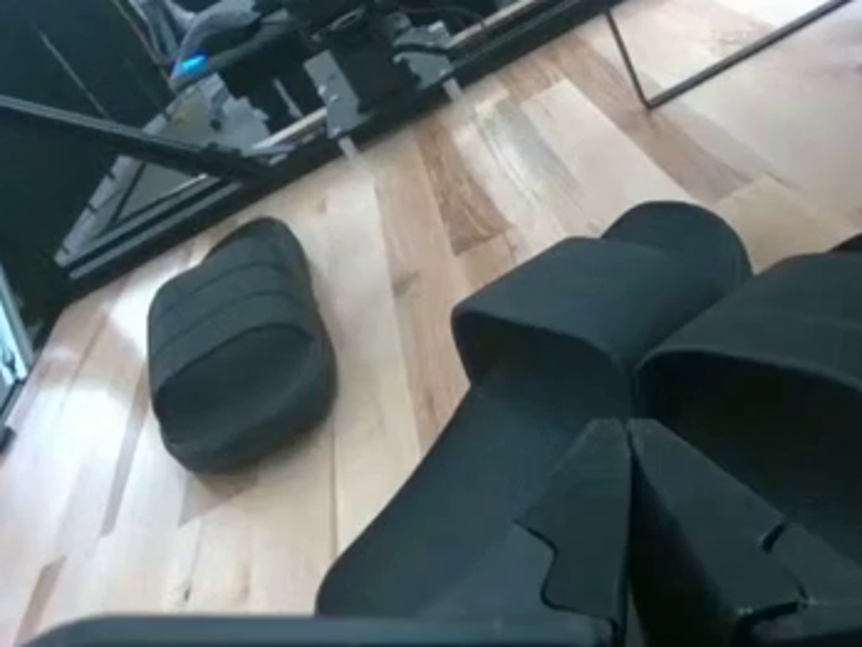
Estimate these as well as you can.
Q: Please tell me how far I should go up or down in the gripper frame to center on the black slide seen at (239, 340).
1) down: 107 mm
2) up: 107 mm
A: 1) down: 107 mm
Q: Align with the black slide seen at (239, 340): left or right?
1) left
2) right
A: 1) left
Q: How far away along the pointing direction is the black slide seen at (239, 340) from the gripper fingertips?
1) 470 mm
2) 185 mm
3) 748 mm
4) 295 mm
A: 4) 295 mm
